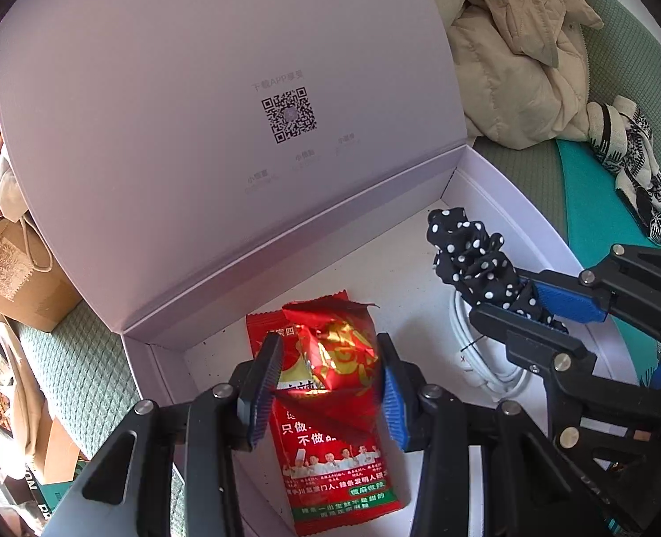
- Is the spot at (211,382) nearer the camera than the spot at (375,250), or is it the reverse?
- the spot at (211,382)
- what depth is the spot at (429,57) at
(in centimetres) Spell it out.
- twelve centimetres
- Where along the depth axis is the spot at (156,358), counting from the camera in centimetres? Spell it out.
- fourteen centimetres
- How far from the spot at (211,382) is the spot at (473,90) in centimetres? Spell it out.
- thirty-five centimetres
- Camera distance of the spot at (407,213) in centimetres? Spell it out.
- twenty-two centimetres
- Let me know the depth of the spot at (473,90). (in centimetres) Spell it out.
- twenty-one centimetres
